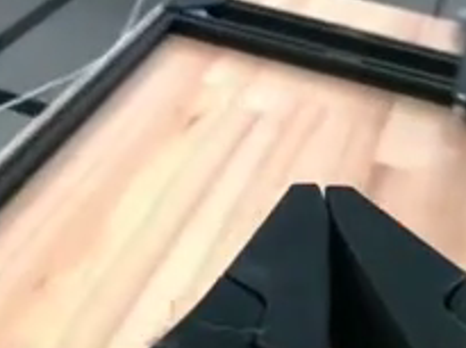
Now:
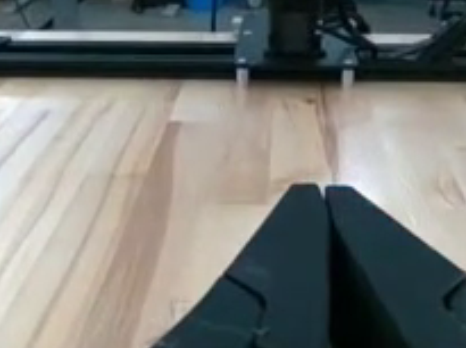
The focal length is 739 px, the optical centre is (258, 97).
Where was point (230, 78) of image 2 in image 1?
[445, 109]
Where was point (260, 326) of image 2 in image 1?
on the gripper
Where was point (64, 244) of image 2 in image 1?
hidden
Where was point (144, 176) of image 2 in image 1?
hidden
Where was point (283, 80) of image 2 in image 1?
out of view
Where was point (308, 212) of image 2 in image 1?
on the gripper
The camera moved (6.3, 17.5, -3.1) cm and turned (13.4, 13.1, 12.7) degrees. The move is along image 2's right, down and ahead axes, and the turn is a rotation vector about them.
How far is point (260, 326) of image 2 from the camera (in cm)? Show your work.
Same point in image 1: it moves with the camera, so can't triangulate
Depth by eye ≈ 6.5 cm
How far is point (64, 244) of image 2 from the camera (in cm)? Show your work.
Same point in image 1: hidden, so can't triangulate
Depth by eye ≈ 46.5 cm
